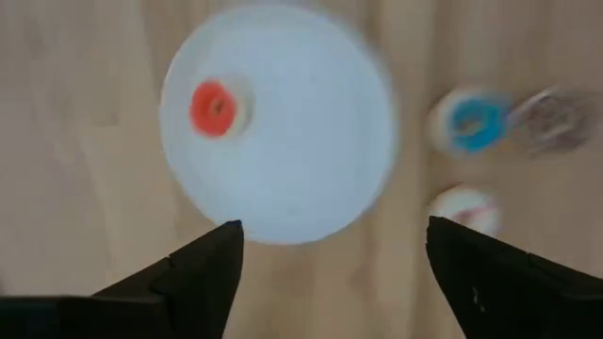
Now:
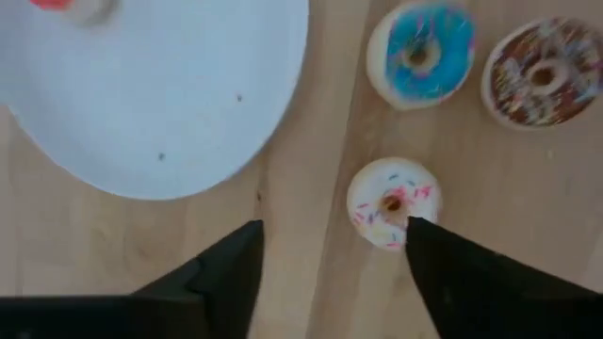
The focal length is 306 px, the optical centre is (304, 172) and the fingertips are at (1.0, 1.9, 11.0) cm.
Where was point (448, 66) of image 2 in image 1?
[491, 130]
